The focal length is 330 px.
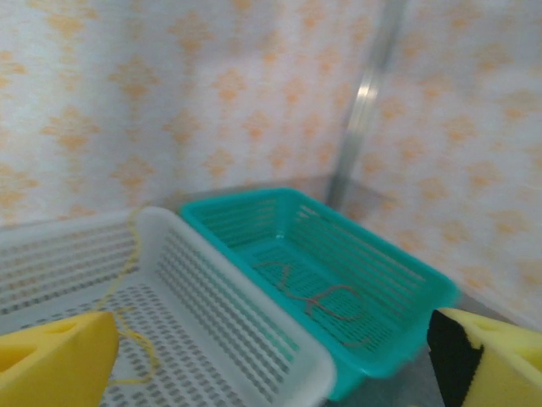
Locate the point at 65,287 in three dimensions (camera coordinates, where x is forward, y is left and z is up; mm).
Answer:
(424, 258, -106)

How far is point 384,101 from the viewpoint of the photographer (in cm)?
70.3

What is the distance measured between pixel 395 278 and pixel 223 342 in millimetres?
283

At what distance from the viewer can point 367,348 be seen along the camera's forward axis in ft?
1.503

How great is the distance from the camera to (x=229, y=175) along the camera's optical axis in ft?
1.906

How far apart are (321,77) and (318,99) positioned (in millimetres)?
42

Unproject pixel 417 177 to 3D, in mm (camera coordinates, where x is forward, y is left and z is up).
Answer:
(681, -308, 55)

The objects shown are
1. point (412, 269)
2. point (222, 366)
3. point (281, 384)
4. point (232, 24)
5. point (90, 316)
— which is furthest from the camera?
point (412, 269)

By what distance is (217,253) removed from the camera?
0.416 metres

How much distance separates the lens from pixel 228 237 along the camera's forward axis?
0.575 metres

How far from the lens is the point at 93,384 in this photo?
8.4 cm

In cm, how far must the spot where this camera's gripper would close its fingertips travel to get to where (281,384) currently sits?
28.8

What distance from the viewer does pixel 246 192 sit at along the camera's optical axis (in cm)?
62.5

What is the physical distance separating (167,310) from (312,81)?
0.460 metres

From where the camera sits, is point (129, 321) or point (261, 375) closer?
point (261, 375)

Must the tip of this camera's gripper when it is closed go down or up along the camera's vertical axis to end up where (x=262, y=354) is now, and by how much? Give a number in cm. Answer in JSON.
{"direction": "down", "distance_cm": 12.7}

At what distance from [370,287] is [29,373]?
0.535 m

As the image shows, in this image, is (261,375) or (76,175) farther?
(76,175)

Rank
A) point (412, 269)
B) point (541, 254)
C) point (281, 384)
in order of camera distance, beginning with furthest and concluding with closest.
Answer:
point (541, 254)
point (412, 269)
point (281, 384)

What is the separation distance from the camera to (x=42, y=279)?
40.3 cm

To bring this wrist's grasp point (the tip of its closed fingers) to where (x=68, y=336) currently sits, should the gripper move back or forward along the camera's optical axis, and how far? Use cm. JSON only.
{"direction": "back", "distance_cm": 1.8}

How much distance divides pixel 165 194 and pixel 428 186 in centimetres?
50.6

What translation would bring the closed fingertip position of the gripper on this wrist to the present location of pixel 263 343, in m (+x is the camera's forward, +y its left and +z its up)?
(0.264, 0.005, -0.115)

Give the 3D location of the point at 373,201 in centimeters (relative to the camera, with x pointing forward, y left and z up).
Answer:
(76.3, -24.3, 0.7)

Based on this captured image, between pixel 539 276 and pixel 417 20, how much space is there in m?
0.509

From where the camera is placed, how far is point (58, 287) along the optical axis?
417mm

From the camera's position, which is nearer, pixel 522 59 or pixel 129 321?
pixel 129 321
